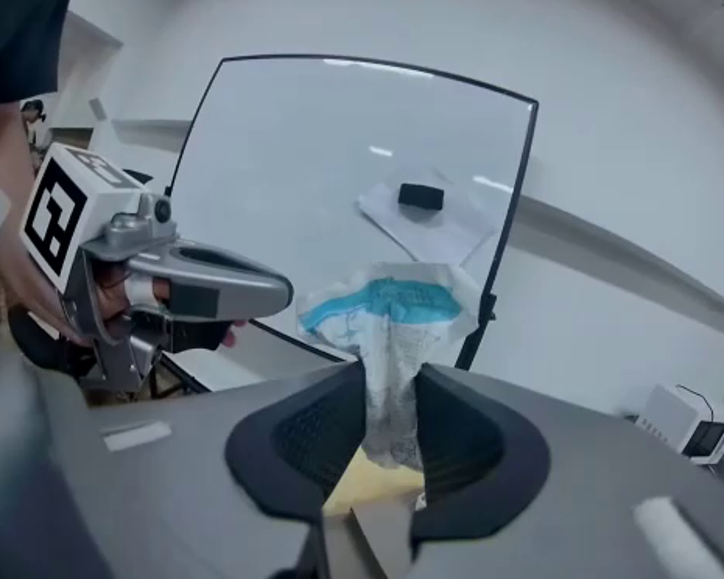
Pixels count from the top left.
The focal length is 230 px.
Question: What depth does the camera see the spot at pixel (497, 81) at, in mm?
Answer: The camera is 576 millimetres from the spot at pixel (497, 81).

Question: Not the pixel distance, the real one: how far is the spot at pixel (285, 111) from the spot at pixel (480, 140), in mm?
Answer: Best guess: 599 millimetres.

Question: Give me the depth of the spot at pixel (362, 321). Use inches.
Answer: That's 4.2 inches.

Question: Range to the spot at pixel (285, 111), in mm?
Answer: It's 610 millimetres away.

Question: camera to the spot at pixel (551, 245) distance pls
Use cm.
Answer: I'd estimate 77.1 centimetres.

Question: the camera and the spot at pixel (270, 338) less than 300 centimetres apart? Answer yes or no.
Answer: Yes.

